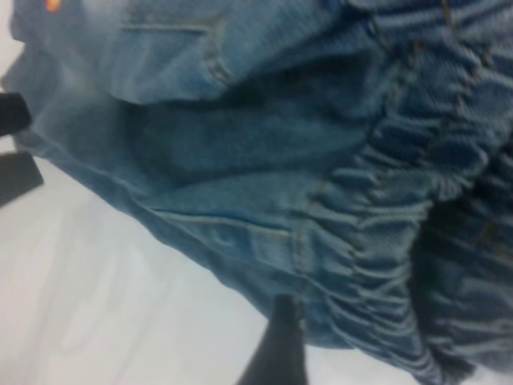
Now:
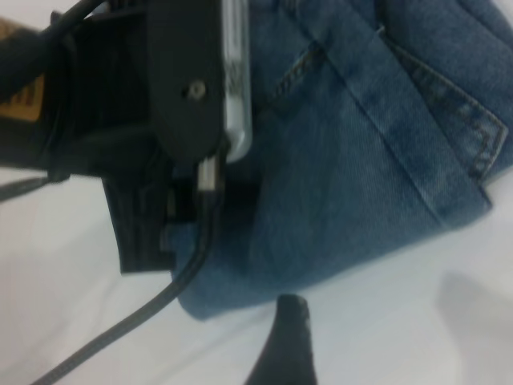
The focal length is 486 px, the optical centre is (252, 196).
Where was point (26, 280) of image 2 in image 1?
[11, 357]
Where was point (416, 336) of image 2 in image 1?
[215, 304]
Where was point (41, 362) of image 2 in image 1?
out of view
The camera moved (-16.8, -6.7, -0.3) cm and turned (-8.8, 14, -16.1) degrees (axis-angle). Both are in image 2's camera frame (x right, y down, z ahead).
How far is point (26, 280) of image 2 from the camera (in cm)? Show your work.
Match in image 1: (11, 357)
Lens distortion: small
Corrected for the turn = (11, 357) rotated by (8.8, -14, 16.1) degrees = (-182, 199)
Shift in x = -182 − 26 = -208 px
Pixels from centre = -182 − 252 = -434 px
Depth = (focal length × move right − pixels from centre × move ahead) ÷ shift = (486 × (-16.8) − (-434) × (-0.3)) ÷ (-208) = (-8164.8 − 130.2) ÷ (-208) = -8295 ÷ (-208) = 39.9 cm
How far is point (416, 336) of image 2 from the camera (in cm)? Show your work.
Match in image 1: (215, 304)
Lens distortion: small
Corrected for the turn = (215, 304) rotated by (8.8, -14, 16.1) degrees = (75, 200)
Shift in x = 75 − 416 = -341 px
Pixels from centre = 75 − 252 = -177 px
Depth = (focal length × move right − pixels from centre × move ahead) ÷ shift = (486 × (-16.8) − (-177) × (-0.3)) ÷ (-341) = (-8164.8 − 53.1) ÷ (-341) = -8217.9 ÷ (-341) = 24.1 cm
